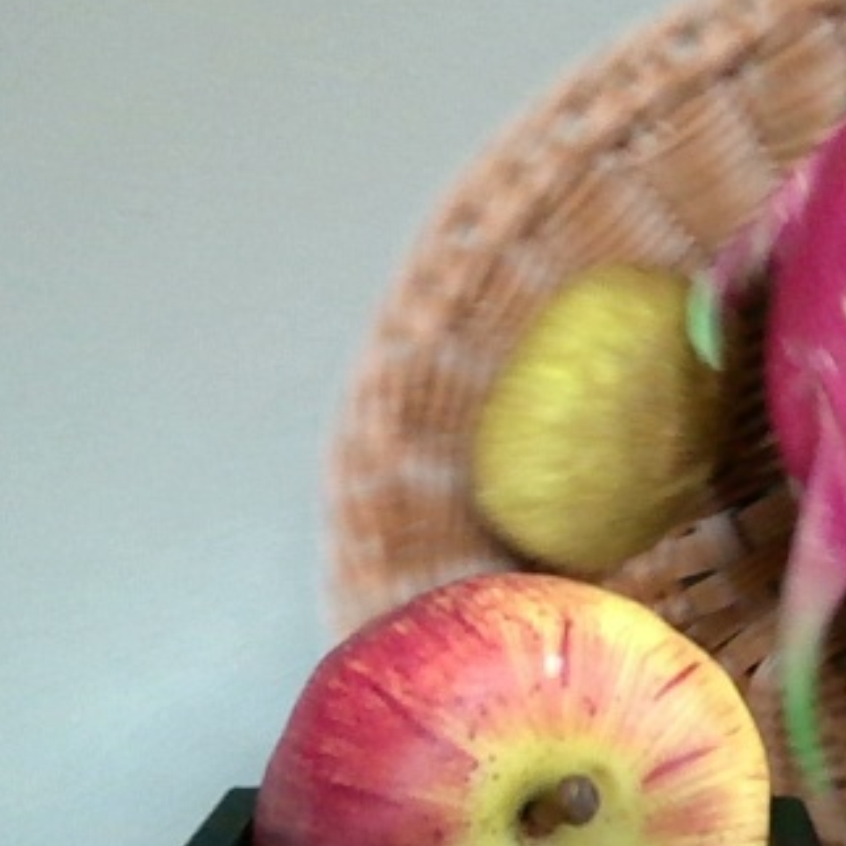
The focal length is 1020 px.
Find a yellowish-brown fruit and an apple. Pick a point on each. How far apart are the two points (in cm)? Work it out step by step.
Yellowish-brown fruit: pixel (602, 411), depth: about 20.7 cm
Apple: pixel (513, 805), depth: about 12.5 cm
Gap in the image plane: about 5.6 cm
Depth gap = 20.7 - 12.5 = 8.2 cm
Straight-line distance = sqrt(gap in the image plane^2 + depth gap^2) = sqrt(5.6^2 + 8.2^2) = 9.9 cm
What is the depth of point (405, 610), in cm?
13.6
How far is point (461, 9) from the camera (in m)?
0.27
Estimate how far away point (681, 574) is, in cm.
24.3
